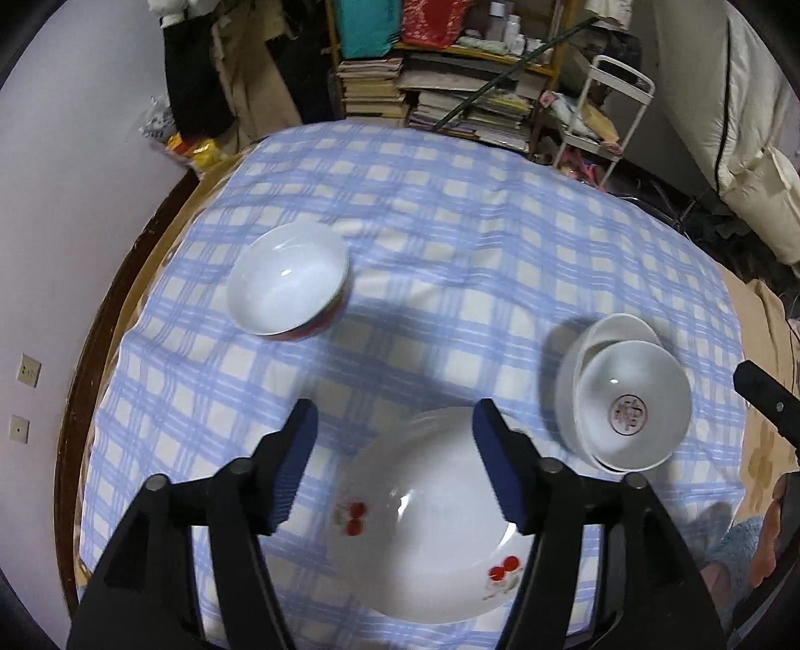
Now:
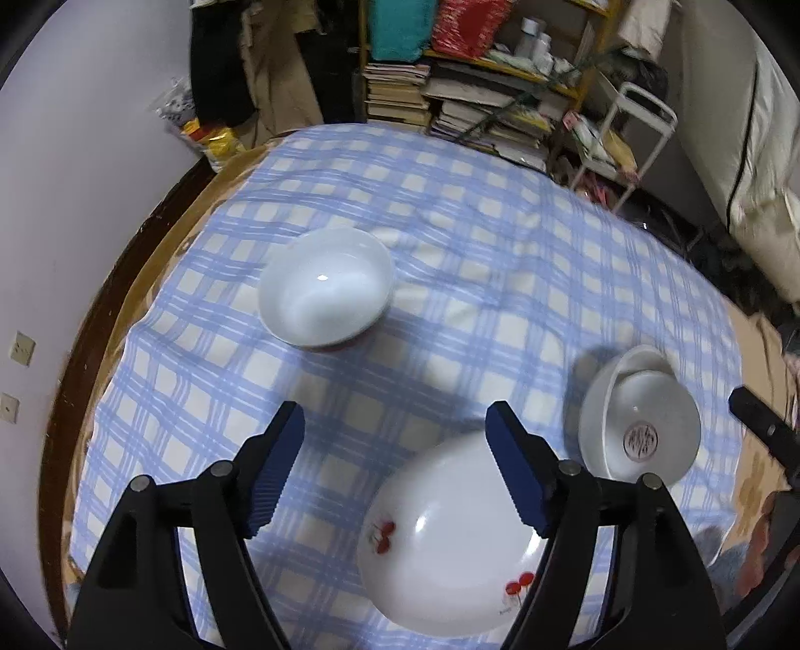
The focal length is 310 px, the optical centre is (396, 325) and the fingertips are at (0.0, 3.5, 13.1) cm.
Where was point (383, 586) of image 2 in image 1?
[359, 569]
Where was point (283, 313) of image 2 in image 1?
[249, 307]
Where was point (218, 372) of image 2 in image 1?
[199, 368]
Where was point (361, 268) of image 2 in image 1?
[320, 258]
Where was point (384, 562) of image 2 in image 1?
[358, 545]
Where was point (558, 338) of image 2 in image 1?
[529, 311]
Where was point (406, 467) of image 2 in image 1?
[372, 447]
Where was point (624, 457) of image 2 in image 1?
[610, 431]
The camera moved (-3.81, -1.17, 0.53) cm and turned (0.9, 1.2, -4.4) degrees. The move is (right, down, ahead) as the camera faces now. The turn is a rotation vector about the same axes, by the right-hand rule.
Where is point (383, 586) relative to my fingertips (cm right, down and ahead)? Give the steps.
In image 1: (359, 569)
Lens distortion: too large to triangulate
Estimated depth ≈ 17.2 cm
Right of the camera ≈ -1.0 cm
Down from the camera ≈ 19.8 cm
Offset = (right, down, depth) - fingertips = (-1.0, 19.8, 17.2) - (0.0, 3.5, 13.1) = (-1.0, 16.3, 4.1) cm
Between the fingers? no
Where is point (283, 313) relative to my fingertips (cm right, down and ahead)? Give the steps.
In image 1: (249, 307)
Lens distortion: too large to triangulate
Estimated depth ≈ 25.7 cm
Right of the camera ≈ -9.8 cm
Down from the camera ≈ -1.0 cm
Offset = (right, down, depth) - fingertips = (-9.8, -1.0, 25.7) - (0.0, 3.5, 13.1) = (-9.8, -4.5, 12.6) cm
Between the fingers? no
